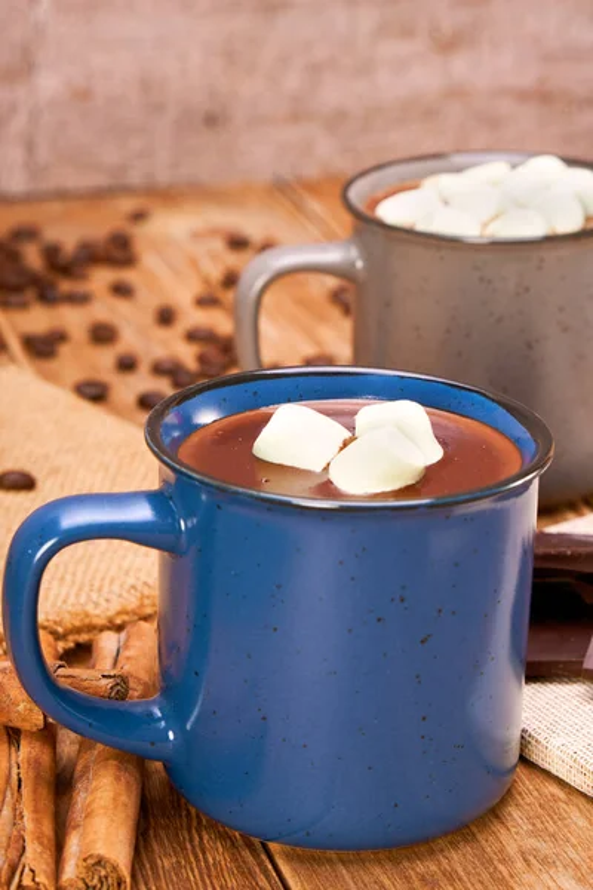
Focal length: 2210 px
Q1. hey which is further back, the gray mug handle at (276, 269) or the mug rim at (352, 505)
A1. gray mug handle

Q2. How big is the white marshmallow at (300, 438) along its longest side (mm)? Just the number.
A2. 20

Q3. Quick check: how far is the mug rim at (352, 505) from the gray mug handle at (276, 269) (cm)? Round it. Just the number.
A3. 22

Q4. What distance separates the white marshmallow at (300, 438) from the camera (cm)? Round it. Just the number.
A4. 48

